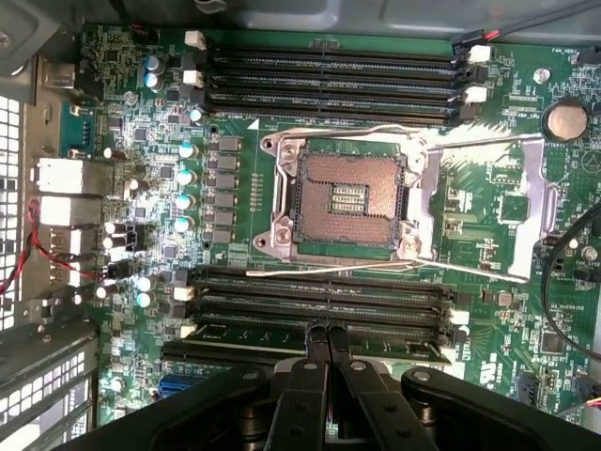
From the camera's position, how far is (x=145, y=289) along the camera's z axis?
20.9 centimetres

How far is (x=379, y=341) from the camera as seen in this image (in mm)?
207

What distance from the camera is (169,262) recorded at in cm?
21.6

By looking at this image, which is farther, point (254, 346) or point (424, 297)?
point (424, 297)

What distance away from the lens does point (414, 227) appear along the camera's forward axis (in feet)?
0.66

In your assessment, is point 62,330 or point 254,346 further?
point 62,330

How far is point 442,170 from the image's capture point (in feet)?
0.67

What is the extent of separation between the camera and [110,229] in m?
0.20

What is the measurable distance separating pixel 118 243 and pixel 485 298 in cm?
20.9

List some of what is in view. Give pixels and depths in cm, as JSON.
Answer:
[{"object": "empty CPU socket", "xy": [342, 197], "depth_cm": 20.7}, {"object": "ram", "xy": [240, 336], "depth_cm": 19.4}]

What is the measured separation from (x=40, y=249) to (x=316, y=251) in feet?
0.48

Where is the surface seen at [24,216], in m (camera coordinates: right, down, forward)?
(-0.137, -0.007, 0.183)

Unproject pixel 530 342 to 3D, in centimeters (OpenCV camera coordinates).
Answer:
(12.9, 6.3, 20.5)

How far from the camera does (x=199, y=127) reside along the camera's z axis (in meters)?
0.21

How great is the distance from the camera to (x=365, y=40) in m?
0.20

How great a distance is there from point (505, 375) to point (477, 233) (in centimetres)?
8.2

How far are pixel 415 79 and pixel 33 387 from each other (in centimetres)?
24.5
